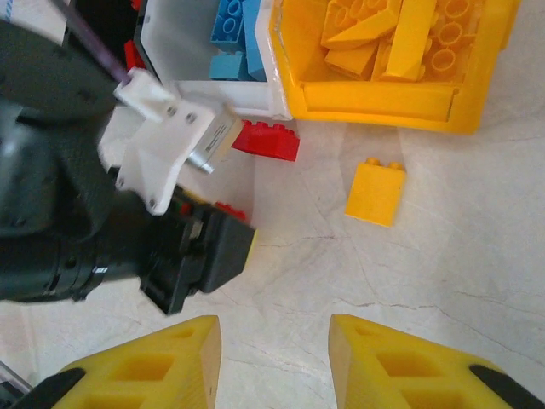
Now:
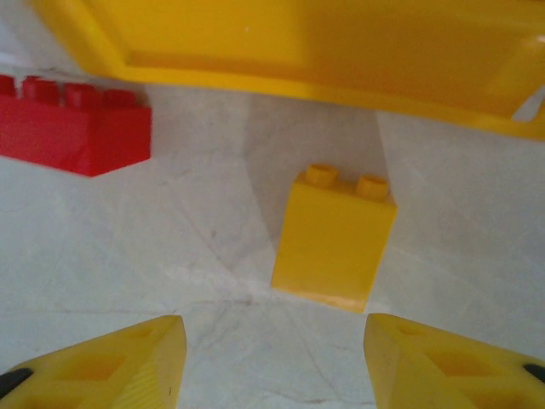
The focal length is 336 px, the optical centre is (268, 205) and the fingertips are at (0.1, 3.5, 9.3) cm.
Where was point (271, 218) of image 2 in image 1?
[348, 189]
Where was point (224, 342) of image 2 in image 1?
[315, 264]
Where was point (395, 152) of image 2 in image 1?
[408, 155]
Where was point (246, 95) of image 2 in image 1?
[342, 131]
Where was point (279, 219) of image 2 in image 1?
[352, 189]
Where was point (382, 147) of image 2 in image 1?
[402, 153]
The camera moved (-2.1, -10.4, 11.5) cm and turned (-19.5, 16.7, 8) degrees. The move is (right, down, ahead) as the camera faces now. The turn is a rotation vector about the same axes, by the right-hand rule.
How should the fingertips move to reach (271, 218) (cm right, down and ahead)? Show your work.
Match in image 1: (348, 189)
Lens distortion: small
With the camera's turn undone = (348, 189) rotated by (19.5, -16.7, -8) degrees = (239, 64)
Shift in y = 64 - 218 = -154 px
Pixels from centre = 64 - 205 = -141 px
Depth = (focal length × move down - pixels from centre × move ahead) / shift = (336 × (-10.4) - (-141) × 11.5) / (-154) = (-3494.4 - (-1621.5)) / (-154) = -1872.9 / (-154) = 12.2 cm
Right of the camera = (x - centre x) × depth / focal length = (271 - 268) × 12.2 / 336 = 0.1 cm
Down from the camera = (y - centre y) × depth / focal length = (218 - 205) × 12.2 / 336 = 0.5 cm
Offset = (right, down, depth) - fingertips = (0.1, 0.5, 12.2) - (0.1, 3.5, 9.3) = (0.0, -3.0, 2.9) cm
Between the fingers? no
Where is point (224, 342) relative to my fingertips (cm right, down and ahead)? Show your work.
Match in image 1: (315, 264)
Lens distortion: small
With the camera's turn undone = (315, 264) rotated by (19.5, -16.7, -8) degrees = (215, 148)
Shift in y = 148 - 342 = -194 px
Pixels from centre = 148 - 205 = -57 px
Depth = (focal length × move down - pixels from centre × move ahead) / shift = (336 × (-10.4) - (-57) × 11.5) / (-194) = (-3494.4 - (-655.5)) / (-194) = -2838.9 / (-194) = 14.6 cm
Right of the camera = (x - centre x) × depth / focal length = (224 - 268) × 14.6 / 336 = -1.9 cm
Down from the camera = (y - centre y) × depth / focal length = (342 - 205) × 14.6 / 336 = 6.0 cm
Offset = (right, down, depth) - fingertips = (-1.9, 6.0, 14.6) - (0.1, 3.5, 9.3) = (-2.0, 2.5, 5.3) cm
Between the fingers? no
